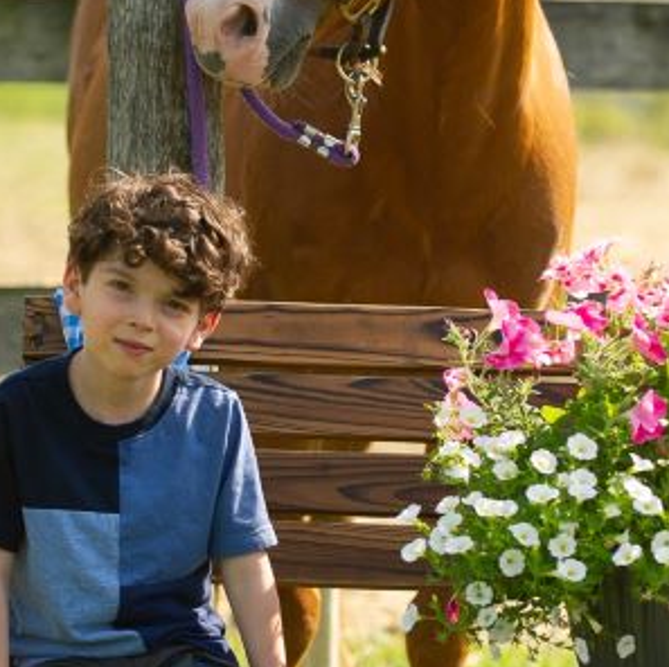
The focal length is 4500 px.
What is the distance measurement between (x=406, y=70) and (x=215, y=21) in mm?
1549

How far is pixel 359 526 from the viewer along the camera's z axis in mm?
6873

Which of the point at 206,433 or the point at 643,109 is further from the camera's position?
the point at 643,109

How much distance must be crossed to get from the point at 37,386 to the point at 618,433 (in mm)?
803

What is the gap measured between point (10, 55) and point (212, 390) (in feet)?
17.3

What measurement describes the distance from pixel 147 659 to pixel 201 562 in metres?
0.16

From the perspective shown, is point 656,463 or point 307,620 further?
point 307,620

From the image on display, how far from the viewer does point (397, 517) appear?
652cm

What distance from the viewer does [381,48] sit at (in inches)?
290

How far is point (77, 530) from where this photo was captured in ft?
19.7

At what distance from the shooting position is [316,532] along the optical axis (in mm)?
6834

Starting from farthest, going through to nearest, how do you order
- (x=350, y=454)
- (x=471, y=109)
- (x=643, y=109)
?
1. (x=643, y=109)
2. (x=471, y=109)
3. (x=350, y=454)

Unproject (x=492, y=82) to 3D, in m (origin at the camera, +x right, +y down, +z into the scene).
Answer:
(0.29, -0.45, 8.15)

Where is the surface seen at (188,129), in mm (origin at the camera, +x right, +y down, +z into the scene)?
(-227, -315, 6968)

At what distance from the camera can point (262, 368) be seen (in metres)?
6.81

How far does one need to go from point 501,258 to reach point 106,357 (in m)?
2.52

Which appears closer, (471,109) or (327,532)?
(327,532)

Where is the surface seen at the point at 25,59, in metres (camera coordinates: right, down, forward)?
(-0.78, -0.69, 11.40)

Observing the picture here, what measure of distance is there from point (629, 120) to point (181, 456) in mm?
44913

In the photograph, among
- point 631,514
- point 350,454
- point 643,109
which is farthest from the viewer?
point 643,109

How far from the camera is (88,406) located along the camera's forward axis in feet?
20.0

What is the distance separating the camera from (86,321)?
597 cm

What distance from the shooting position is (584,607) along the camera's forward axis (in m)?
5.99
